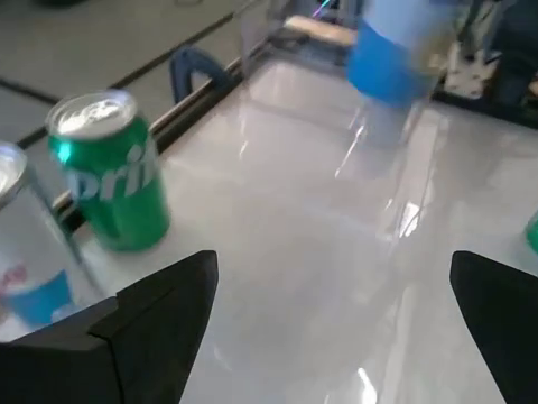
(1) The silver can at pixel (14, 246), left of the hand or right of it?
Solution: Left
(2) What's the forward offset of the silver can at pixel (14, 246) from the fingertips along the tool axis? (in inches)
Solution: 3in
